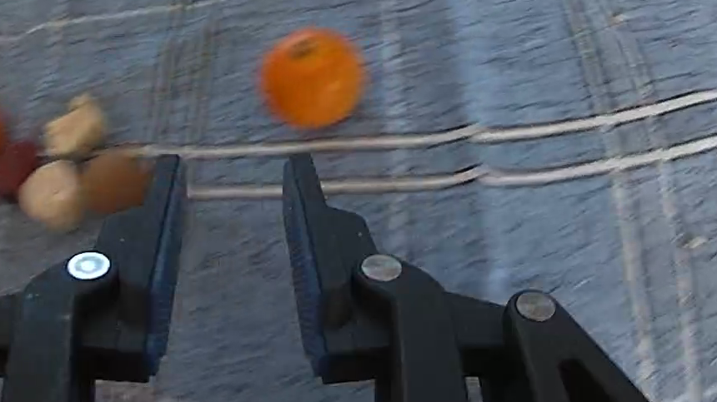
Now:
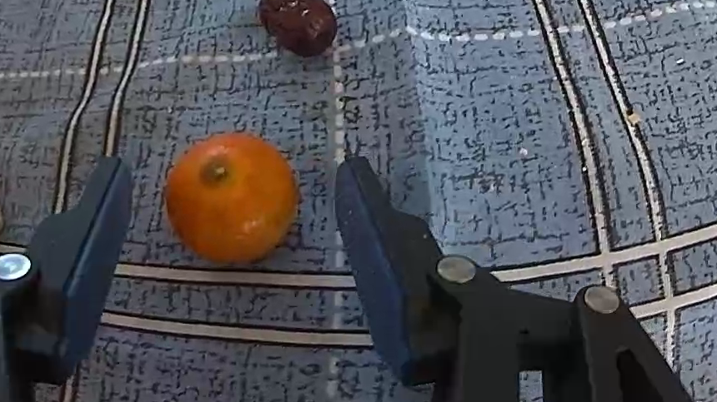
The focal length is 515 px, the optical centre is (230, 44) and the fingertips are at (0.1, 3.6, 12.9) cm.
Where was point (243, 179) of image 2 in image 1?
[326, 53]
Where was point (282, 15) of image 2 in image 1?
out of view
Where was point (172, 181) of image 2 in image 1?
[266, 66]
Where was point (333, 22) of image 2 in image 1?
out of view
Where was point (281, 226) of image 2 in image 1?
[352, 98]
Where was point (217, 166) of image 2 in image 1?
[303, 45]
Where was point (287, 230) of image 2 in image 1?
[356, 98]
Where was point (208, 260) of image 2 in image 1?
[294, 127]
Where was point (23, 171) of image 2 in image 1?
[126, 87]
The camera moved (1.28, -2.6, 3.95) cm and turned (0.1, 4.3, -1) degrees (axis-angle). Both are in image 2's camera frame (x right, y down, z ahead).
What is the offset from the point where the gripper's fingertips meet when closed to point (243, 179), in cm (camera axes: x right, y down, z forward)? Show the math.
Same point in image 1: (326, 53)
Lens distortion: small
Without the rotation = (326, 53) rotated by (-0.1, -4.3, 1) degrees = (286, 55)
Parallax in y = 55 − 179 = -124 px
Pixels from centre = 55 − 44 = 11 px
Depth = (focal length × move down − pixels from centre × move ahead) / parallax = (515 × (-2.6) − 11 × 3.95) / (-124) = (-1339 − 43.45) / (-124) = -1382.45 / (-124) = 11.1 cm
Right of the camera = (x − centre x) × depth / focal length = (243 − 230) × 11.1 / 515 = 0.3 cm
Down from the camera = (y − centre y) × depth / focal length = (179 − 44) × 11.1 / 515 = 2.9 cm
From the fingertips = (right, down, depth) − fingertips = (0.3, 2.9, 11.1) − (0.1, 3.6, 12.9) = (0.2, -0.7, -1.8) cm
Between the fingers? maybe
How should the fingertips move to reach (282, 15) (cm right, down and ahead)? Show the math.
Same point in image 1: out of view, so can't triangulate
Depth by eye ≈ 15.0 cm
Right of the camera = (x − centre x) × depth / focal length = (282 − 230) × 15.0 / 515 = 1.5 cm
Down from the camera = (y − centre y) × depth / focal length = (15 − 44) × 15.0 / 515 = -0.8 cm
From the fingertips = (right, down, depth) − fingertips = (1.5, -0.8, 15.0) − (0.1, 3.6, 12.9) = (1.4, -4.4, 2.1) cm
Between the fingers? no
